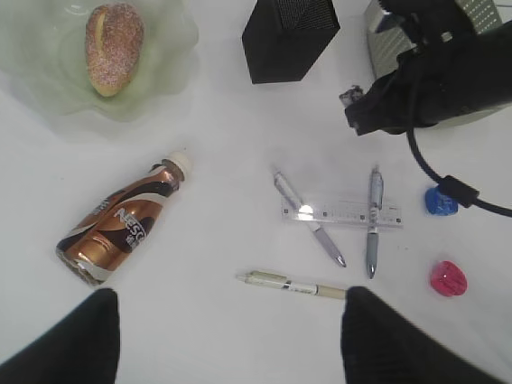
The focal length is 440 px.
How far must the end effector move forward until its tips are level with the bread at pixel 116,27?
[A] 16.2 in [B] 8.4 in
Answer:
[A] 16.2 in
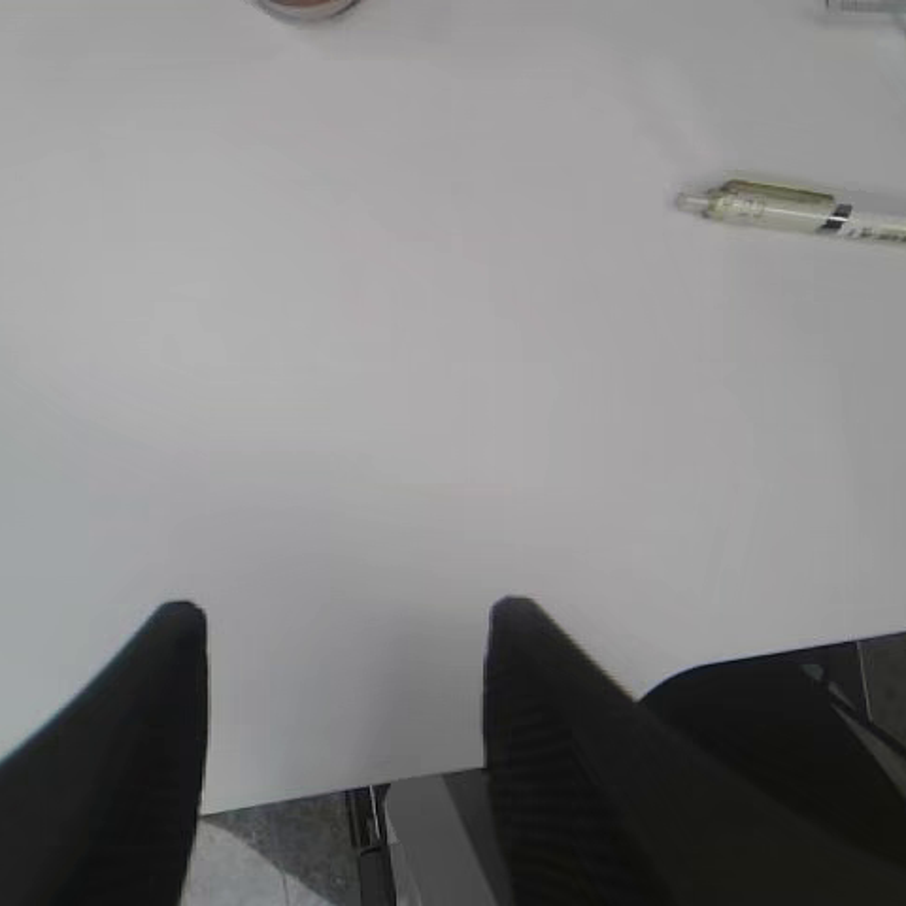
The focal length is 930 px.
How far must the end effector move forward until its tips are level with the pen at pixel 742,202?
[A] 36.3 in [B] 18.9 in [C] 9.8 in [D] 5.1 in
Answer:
[C] 9.8 in
